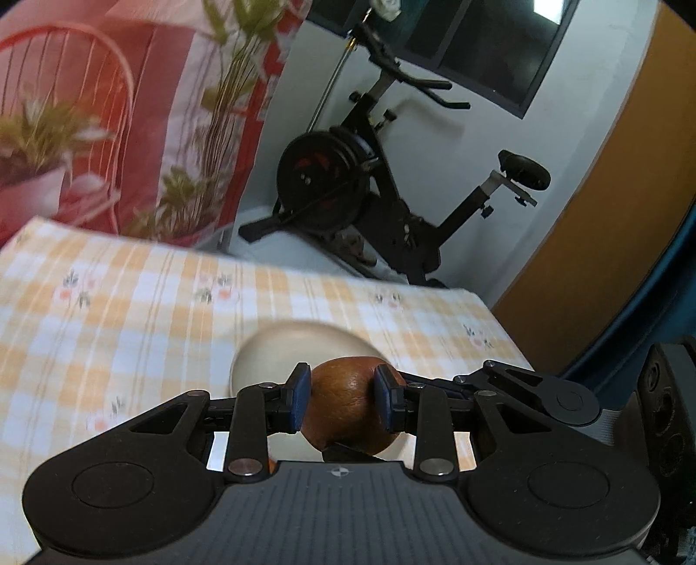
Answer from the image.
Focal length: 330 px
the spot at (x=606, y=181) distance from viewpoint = 58.6 cm
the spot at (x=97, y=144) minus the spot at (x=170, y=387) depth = 14.2 cm
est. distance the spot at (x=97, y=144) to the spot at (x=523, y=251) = 153.6 cm
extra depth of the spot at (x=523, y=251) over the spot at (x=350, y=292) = 77.5 cm
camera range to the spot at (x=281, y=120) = 133.0 cm
